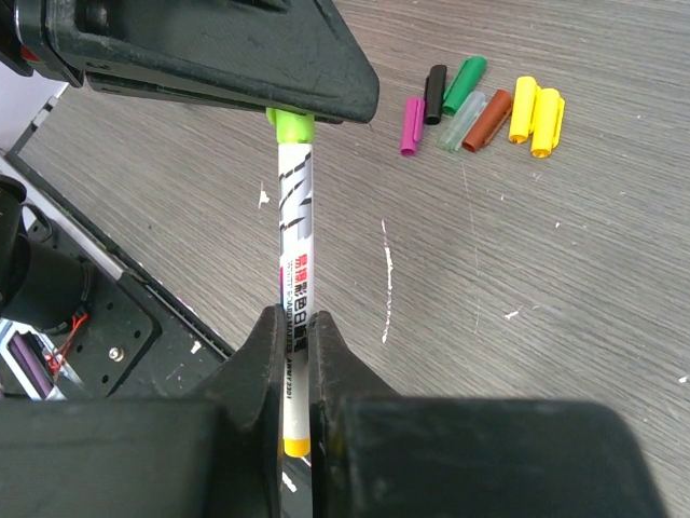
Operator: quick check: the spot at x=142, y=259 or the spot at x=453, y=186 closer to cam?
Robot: The spot at x=453, y=186.
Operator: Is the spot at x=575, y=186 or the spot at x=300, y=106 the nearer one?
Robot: The spot at x=300, y=106.
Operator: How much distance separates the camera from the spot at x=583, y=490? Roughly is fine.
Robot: 32 mm.
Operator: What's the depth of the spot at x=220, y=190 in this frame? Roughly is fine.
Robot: 364 mm.
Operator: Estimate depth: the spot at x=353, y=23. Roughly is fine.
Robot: 379 mm.
